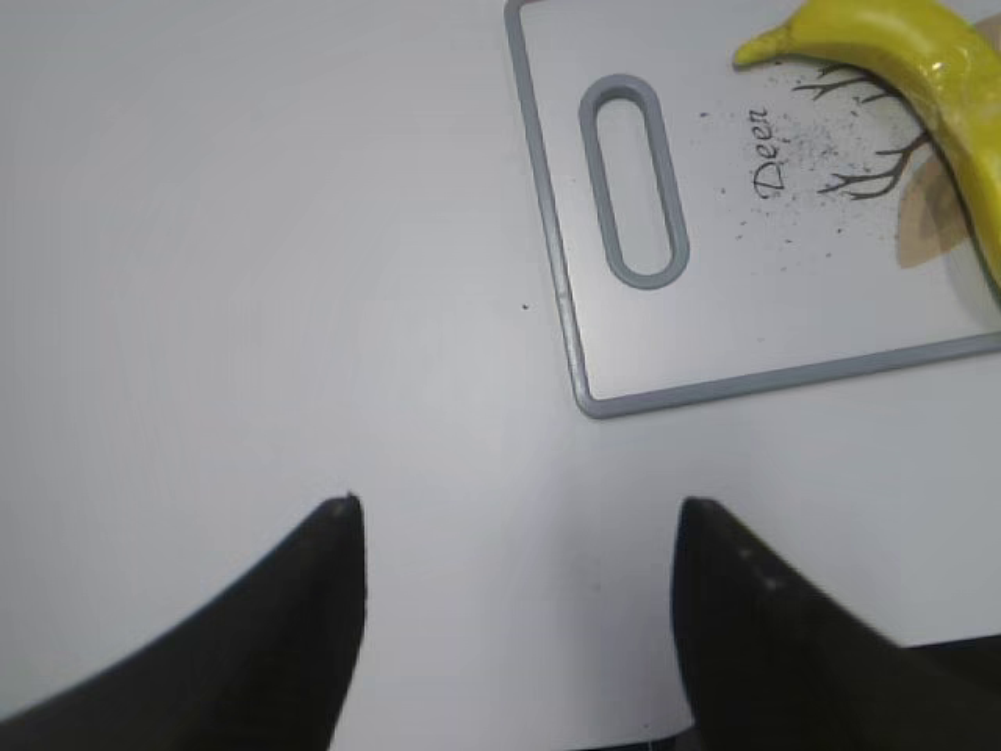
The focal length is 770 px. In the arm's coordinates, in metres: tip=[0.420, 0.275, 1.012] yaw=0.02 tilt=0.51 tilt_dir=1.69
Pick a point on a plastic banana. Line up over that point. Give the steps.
Plastic banana: pixel (912, 43)
Going straight down, the gripper lands at: (538, 499)
Error right in the picture ≈ 0.166 m
Error up in the picture ≈ 0.205 m
Picture right, in the arm's axes = (cos(yaw), sin(yaw)) = (cos(0.02), sin(0.02)) = (1.000, 0.020)
Picture up, in the arm's axes = (-sin(yaw), cos(yaw)) = (-0.020, 1.000)
Move = error right * picture right + error up * picture up = 0.166 * (1.000, 0.020) + 0.205 * (-0.020, 1.000) = (0.162, 0.208) m
Goal = tip + move = (0.420, 0.275) + (0.162, 0.208) = (0.582, 0.483) m
Distance to move = sqrt(0.162^2 + 0.208^2) = 0.264 m
Lined up already (within 0.02 m)? 0.264 >= 0.02, so no
